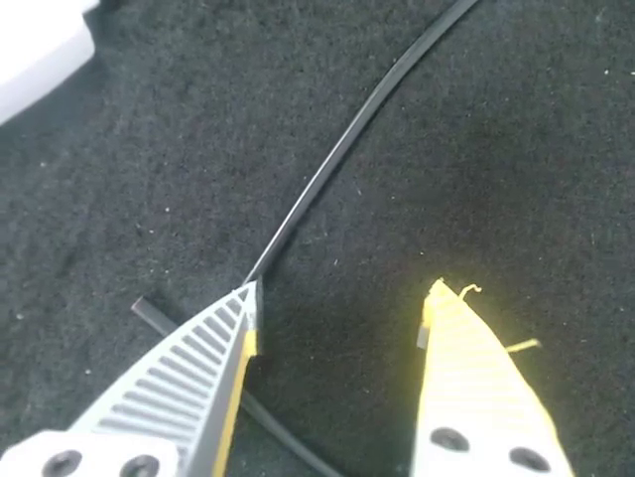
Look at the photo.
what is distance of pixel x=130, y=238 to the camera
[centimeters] around 12.8 cm
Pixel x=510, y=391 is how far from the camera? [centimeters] around 8.6 cm
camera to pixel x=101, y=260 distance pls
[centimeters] around 12.6 cm
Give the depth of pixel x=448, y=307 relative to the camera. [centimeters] around 11.4 cm
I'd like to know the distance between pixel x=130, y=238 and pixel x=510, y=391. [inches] around 4.0 in
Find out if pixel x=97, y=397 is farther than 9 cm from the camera yes
